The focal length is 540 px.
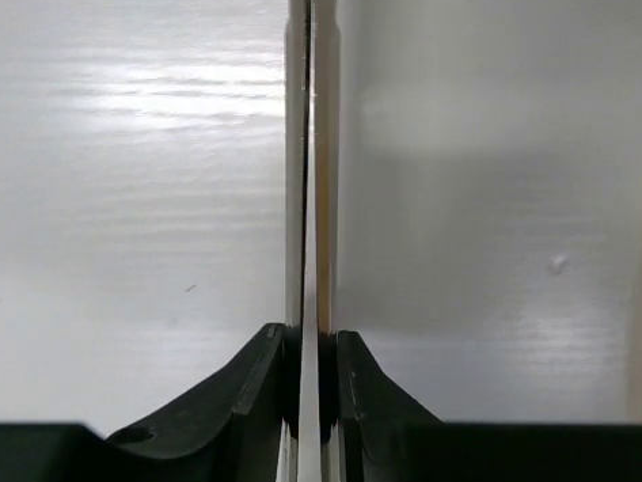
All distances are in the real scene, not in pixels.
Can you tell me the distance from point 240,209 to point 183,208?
0.67 inches

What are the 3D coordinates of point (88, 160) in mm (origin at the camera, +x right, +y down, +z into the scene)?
(-67, -23, 157)

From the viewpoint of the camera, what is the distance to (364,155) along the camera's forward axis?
0.481 feet

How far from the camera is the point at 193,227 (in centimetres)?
15.8

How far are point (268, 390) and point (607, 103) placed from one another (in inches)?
4.32

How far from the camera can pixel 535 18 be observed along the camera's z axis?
0.132 metres

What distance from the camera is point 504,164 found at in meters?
0.143

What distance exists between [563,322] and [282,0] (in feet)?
0.384

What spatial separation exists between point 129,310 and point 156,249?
0.024 metres

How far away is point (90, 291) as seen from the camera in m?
0.169

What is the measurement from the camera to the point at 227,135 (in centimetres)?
15.0

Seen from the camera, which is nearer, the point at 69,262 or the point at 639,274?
the point at 639,274

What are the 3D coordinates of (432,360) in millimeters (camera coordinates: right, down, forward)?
(34, 37, 161)

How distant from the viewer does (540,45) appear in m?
0.134

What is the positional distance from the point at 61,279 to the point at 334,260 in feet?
0.286

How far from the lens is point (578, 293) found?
15.0 centimetres

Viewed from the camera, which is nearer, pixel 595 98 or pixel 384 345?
pixel 595 98

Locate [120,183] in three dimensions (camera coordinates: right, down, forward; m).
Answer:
(-0.058, -0.016, 0.157)

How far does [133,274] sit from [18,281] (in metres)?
0.040

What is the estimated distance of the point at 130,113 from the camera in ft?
0.496
